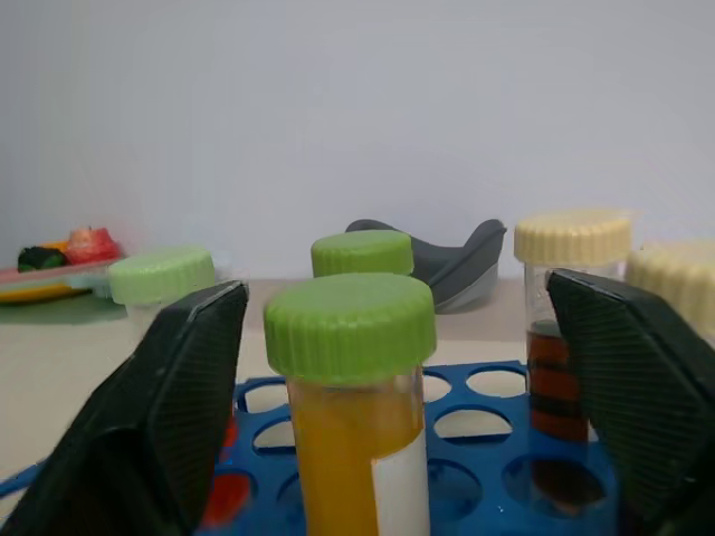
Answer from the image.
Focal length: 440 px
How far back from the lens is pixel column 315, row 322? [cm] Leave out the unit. 7.8
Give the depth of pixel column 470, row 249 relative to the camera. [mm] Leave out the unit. 416
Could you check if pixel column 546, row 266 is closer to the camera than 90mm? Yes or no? no
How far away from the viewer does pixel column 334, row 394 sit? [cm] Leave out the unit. 8.2
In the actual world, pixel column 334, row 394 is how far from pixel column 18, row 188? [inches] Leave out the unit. 37.3
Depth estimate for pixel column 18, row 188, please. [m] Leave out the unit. 0.794
